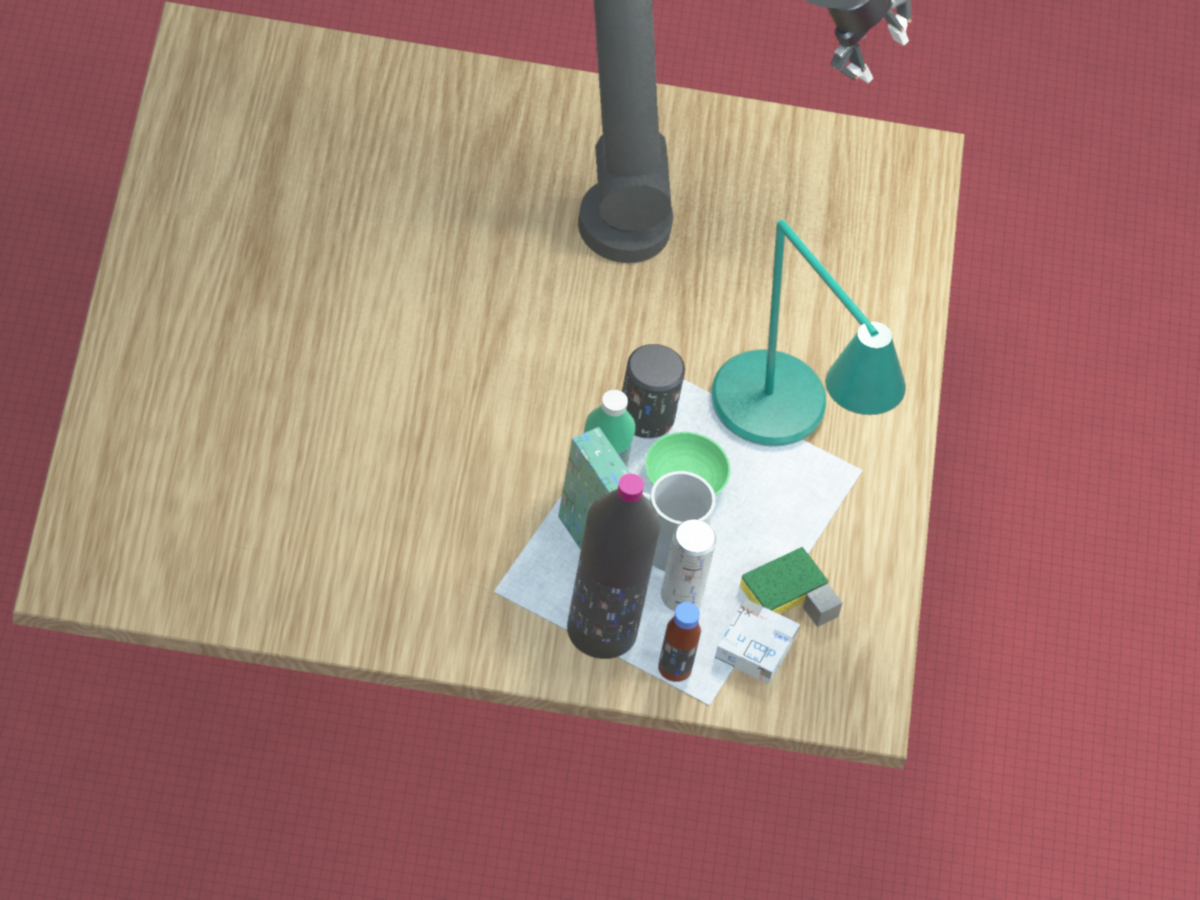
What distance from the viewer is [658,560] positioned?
16.897ft

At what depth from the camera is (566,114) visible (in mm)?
5578

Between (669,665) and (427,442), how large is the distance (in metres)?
0.450

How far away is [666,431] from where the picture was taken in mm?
5276

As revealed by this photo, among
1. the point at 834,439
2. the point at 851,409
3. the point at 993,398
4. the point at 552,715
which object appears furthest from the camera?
the point at 993,398

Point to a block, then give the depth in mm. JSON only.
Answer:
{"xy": [822, 605], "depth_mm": 5121}

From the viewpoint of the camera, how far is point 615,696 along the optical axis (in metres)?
5.050

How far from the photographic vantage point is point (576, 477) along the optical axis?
5089 millimetres

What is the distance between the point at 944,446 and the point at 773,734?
45.33 inches

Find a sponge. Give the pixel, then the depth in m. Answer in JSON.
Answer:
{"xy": [783, 581], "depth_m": 5.141}

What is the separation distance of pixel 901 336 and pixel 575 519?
0.557 metres

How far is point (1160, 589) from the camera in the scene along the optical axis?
599.3 cm

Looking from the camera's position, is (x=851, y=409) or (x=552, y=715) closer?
(x=851, y=409)

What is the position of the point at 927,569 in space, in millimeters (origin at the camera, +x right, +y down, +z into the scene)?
(470, 171, 5968)

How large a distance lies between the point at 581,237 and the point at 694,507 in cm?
47.3

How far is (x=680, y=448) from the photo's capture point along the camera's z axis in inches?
207.09

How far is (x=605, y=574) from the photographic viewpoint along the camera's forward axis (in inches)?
194.18

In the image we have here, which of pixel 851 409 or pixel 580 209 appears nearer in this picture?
pixel 851 409

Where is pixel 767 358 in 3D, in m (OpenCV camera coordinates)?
(0.212, -0.116, 5.276)
